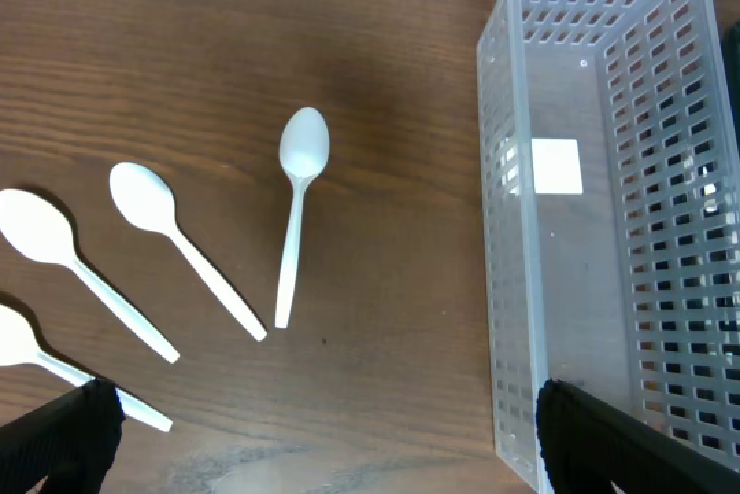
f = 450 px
Is the gripper going to be short of the white container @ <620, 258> even after moving 49 cm in the direction it points?

no

What's the z-distance of the white spoon @ <143, 194> from the camera (cm)?

32.4 cm

In order to align with the white container, should the arm translate left or right?

right

